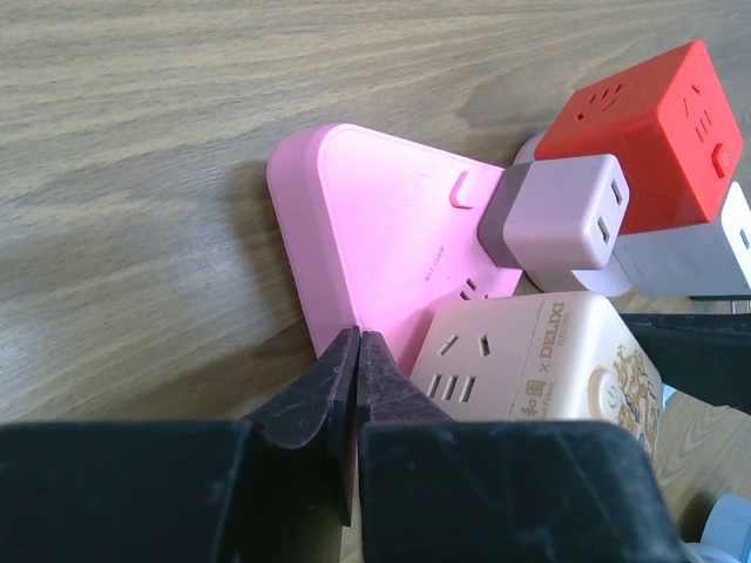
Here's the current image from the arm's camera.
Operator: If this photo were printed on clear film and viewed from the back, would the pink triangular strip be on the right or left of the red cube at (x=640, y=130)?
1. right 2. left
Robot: 1.
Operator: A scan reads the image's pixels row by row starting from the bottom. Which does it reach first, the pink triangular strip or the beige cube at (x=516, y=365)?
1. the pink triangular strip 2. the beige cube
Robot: 2.
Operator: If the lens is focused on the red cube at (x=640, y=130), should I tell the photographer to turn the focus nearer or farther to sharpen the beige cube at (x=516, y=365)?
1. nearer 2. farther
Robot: 1.
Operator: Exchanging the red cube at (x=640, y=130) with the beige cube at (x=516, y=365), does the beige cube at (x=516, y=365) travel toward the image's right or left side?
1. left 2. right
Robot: 2.
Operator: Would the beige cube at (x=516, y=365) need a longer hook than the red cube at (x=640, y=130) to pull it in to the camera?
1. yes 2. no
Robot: 2.
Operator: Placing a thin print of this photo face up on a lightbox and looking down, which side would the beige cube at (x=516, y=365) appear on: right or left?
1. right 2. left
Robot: 1.
